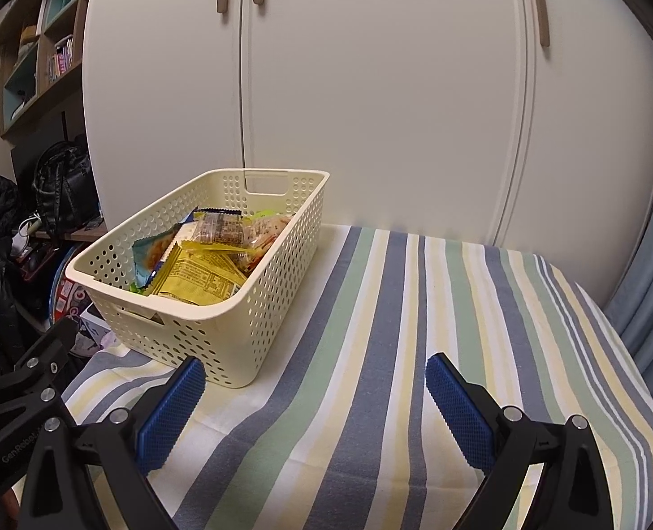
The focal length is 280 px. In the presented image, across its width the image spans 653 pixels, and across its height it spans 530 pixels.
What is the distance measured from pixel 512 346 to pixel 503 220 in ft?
0.794

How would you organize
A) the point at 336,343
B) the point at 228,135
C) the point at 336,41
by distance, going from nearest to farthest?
the point at 336,343, the point at 336,41, the point at 228,135

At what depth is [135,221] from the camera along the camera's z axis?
25.4 centimetres

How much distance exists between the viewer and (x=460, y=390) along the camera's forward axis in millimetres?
78

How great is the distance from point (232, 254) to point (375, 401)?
0.558 feet

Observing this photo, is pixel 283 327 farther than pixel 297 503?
Yes

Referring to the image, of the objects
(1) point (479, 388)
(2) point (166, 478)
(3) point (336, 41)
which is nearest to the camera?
(1) point (479, 388)

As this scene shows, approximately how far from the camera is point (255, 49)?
32.2 centimetres

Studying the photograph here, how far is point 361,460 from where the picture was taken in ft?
0.439

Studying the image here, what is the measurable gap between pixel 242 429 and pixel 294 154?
38.7 centimetres

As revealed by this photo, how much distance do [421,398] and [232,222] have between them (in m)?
0.221

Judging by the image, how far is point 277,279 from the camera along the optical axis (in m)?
0.224

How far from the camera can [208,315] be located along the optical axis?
0.139 meters

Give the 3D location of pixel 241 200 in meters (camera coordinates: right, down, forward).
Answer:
(-0.130, -0.101, 0.405)

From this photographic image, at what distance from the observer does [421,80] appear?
1.038ft

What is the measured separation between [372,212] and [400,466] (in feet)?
1.241

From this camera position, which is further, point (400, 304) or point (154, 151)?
point (154, 151)

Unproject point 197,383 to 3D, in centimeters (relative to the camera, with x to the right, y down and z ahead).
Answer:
(-5.0, 4.6, 9.3)

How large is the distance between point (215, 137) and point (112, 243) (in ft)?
0.904

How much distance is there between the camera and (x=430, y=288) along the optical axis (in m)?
0.335

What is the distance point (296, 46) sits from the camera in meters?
0.315

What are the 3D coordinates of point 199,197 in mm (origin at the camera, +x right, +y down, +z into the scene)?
(-185, -101, 368)

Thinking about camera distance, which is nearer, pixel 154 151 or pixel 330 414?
pixel 330 414
